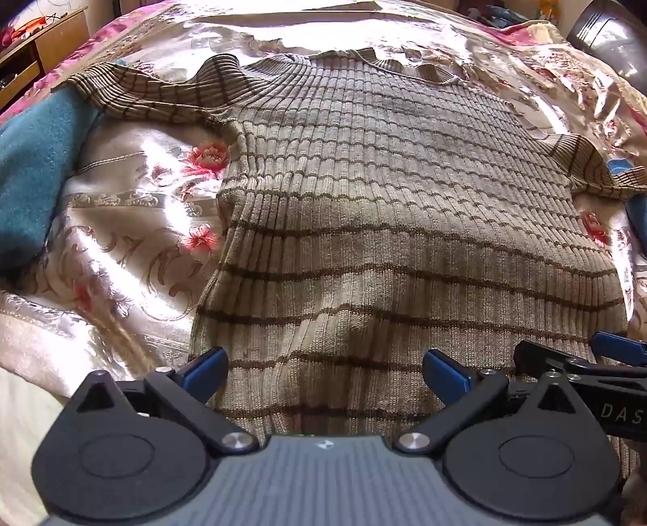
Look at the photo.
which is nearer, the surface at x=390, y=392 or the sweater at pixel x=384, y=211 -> surface at x=390, y=392
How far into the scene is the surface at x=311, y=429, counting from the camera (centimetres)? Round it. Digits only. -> 14
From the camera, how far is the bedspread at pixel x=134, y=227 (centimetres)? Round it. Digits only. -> 18
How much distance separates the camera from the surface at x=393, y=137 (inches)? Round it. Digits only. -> 10
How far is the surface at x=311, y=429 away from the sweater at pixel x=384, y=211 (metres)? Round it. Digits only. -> 0.13
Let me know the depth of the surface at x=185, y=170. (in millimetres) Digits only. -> 216
